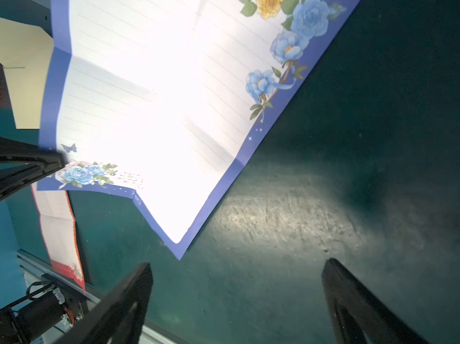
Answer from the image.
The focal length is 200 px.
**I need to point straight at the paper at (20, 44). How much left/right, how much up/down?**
left: 32.2 cm, then up: 10.7 cm

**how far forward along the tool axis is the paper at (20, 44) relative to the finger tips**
27.3 cm

